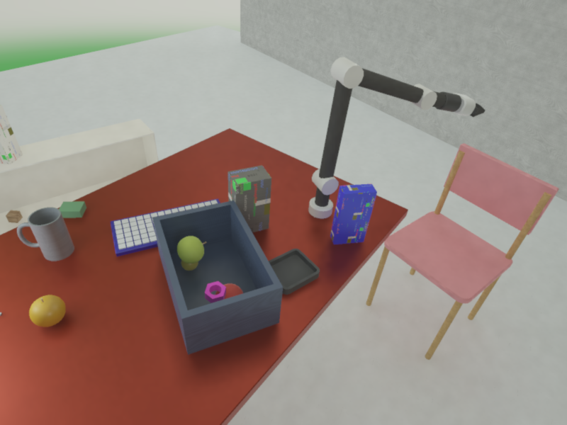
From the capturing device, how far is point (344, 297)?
81.44 inches

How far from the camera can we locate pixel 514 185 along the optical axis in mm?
1595

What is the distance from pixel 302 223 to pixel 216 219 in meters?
0.261

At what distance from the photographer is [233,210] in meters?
0.935

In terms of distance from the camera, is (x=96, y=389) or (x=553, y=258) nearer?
(x=96, y=389)

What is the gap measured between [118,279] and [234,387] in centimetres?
38.8

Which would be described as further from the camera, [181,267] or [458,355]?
[458,355]

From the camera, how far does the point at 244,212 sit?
3.265 ft

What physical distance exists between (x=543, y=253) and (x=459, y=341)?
1036 millimetres

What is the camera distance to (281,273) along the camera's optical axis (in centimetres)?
94.1

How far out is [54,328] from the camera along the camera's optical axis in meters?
0.787

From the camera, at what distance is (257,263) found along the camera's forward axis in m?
0.839

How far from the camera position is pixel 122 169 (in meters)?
1.848

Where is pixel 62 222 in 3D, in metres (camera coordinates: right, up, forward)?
(-0.519, -0.022, 0.895)

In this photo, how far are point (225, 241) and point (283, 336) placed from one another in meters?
0.318

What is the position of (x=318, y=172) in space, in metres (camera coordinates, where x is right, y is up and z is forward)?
(0.098, 0.112, 1.066)

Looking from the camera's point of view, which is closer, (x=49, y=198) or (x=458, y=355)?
(x=49, y=198)

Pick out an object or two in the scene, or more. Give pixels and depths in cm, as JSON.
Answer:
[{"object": "tray", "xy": [294, 270], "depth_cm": 95.1}, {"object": "block", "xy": [73, 209], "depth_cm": 104.4}, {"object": "box", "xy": [352, 213], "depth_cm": 97.5}, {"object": "mug", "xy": [49, 234], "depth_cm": 87.6}]
